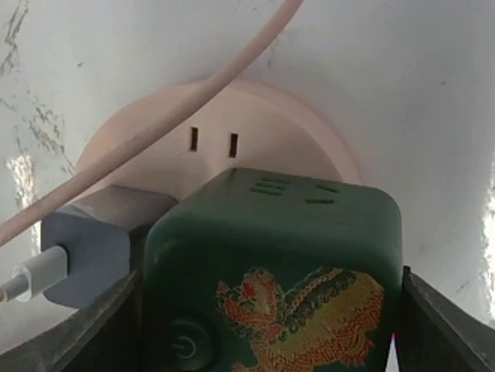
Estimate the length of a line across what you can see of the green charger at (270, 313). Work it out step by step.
Physical size ~ 5.4 cm
Edges: (145, 291), (391, 336)
Size in pixels = sqrt((391 - 145)**2 + (336 - 291)**2) = 250 px
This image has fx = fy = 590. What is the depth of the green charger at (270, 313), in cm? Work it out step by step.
Distance from the camera = focal length * physical size / size in pixels = 590 * 5.4 / 250 = 12.7 cm
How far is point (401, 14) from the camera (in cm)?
18.5
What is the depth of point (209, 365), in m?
0.13
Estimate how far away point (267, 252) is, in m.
0.12
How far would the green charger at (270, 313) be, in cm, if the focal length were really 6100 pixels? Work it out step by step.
Distance from the camera = focal length * physical size / size in pixels = 6100 * 5.4 / 250 = 131.8 cm
